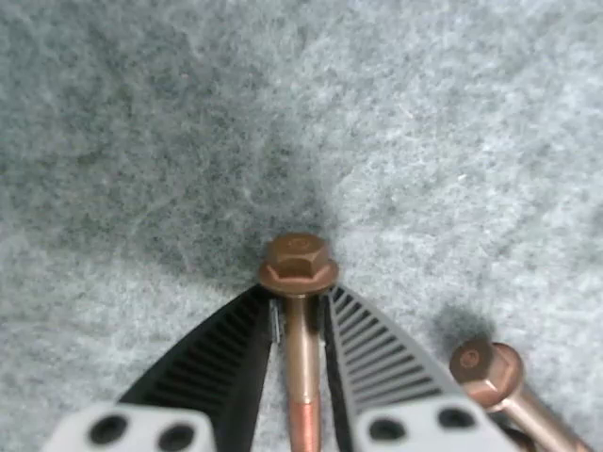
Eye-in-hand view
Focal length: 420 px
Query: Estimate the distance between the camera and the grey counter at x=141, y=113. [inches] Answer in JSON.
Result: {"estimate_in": 4.3}
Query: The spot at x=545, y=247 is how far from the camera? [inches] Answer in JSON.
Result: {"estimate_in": 4.5}
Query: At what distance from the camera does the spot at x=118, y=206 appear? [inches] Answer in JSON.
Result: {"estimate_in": 4.6}
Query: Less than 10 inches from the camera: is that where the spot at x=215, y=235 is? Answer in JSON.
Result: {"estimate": true}
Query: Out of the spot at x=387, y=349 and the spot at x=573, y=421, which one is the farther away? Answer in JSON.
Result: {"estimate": "spot at x=573, y=421"}
